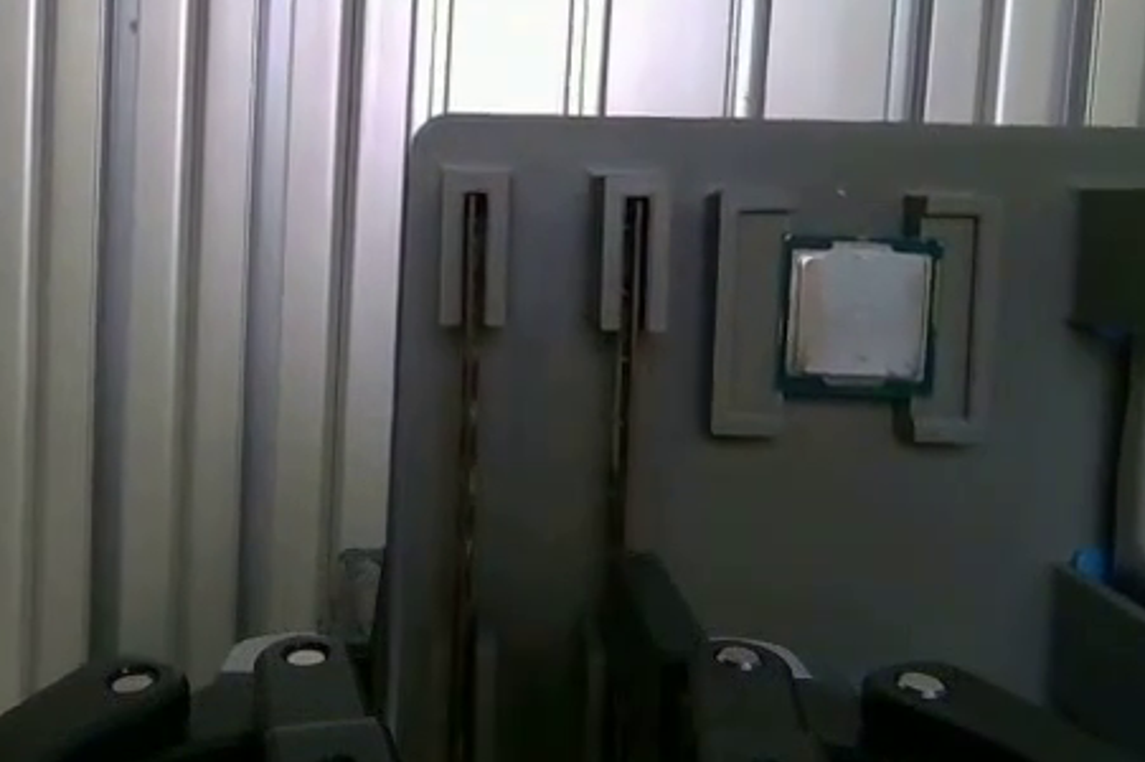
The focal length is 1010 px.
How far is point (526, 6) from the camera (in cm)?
24.8
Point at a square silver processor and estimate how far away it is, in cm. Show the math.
Position in the image: (859, 295)
Edge pixels: (854, 383), (862, 241)
Size in pixels = sqrt((862 - 854)**2 + (383 - 241)**2) = 142 px
Real size ~ 3.3 cm
Depth = focal length * real size / size in pixels = 1010 * 3.3 / 142 = 23.5 cm
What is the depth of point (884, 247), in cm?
22.9
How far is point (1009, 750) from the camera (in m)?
0.093
